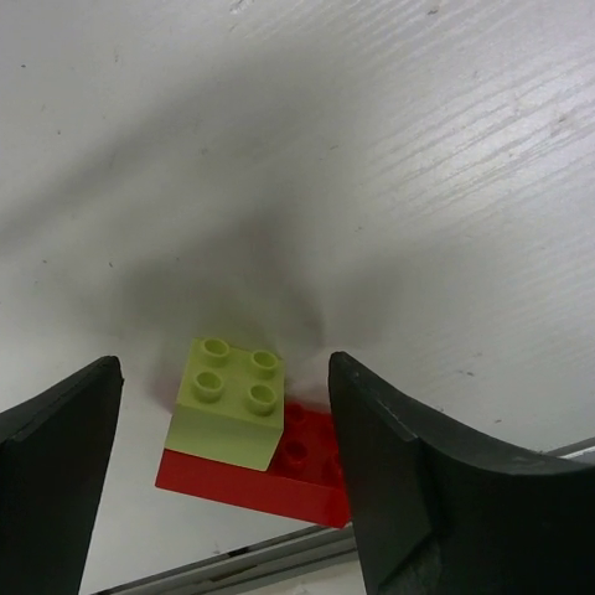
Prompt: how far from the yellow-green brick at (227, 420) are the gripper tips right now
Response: 0.02 m

